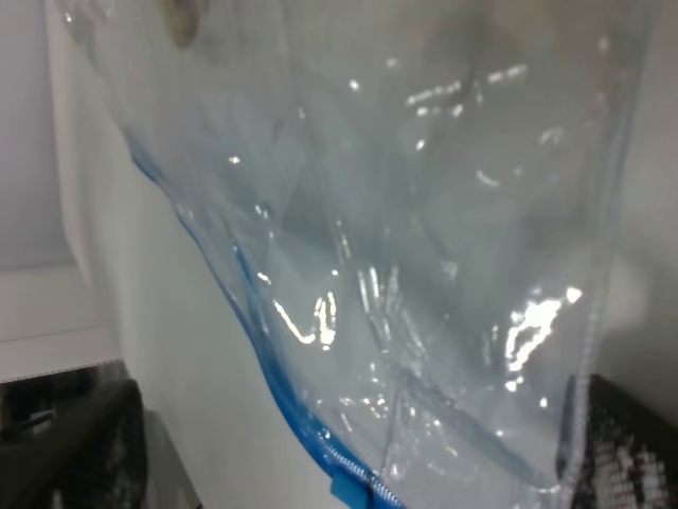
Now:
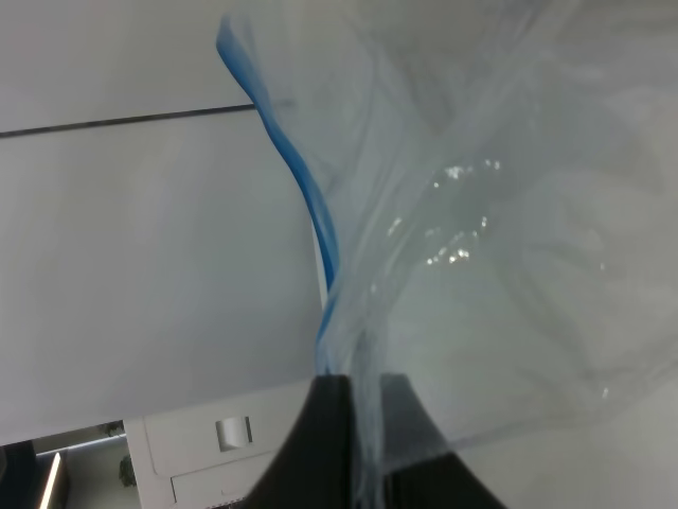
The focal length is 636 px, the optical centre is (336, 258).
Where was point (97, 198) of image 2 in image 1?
out of view
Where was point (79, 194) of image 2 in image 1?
out of view
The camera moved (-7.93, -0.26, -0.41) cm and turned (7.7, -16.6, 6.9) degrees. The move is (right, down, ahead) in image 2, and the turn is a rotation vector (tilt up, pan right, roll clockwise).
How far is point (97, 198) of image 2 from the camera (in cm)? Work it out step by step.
Match in image 1: out of view, so can't triangulate
Depth by eye ~ 46.2 cm
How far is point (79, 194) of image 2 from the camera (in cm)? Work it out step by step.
Match in image 1: out of view, so can't triangulate
Depth by eye ~ 46.0 cm
